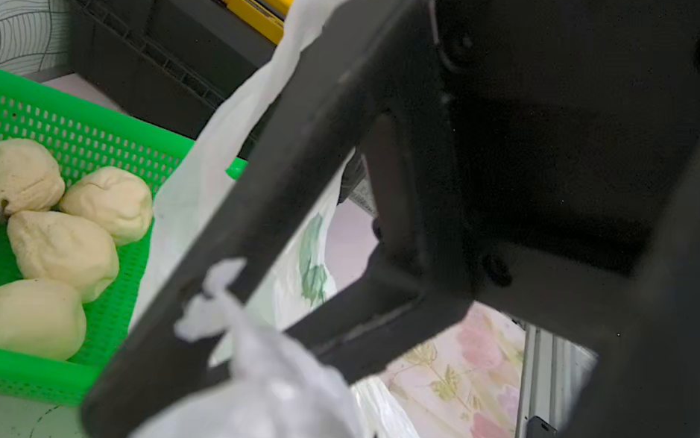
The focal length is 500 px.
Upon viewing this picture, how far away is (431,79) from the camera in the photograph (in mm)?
91

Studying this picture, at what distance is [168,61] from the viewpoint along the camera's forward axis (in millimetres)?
578

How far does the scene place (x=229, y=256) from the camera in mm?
69

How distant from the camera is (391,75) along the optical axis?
0.083 meters

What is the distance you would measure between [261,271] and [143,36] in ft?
1.934

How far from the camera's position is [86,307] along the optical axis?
45.3 centimetres

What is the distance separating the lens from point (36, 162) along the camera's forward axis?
0.442m

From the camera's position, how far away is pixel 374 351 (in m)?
0.097

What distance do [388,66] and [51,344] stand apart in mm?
365

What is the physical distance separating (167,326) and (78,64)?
2.285 feet

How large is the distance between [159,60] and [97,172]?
6.77 inches

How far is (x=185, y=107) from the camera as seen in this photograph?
1.950ft

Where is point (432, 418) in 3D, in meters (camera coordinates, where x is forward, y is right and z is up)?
(0.559, 0.091, -0.204)

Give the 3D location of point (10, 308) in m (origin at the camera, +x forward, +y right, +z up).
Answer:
(0.352, -0.234, -0.057)

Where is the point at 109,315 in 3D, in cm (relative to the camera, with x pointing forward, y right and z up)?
(45.8, -21.7, -8.0)

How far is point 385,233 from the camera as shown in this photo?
0.104 metres

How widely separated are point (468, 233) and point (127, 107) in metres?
0.631
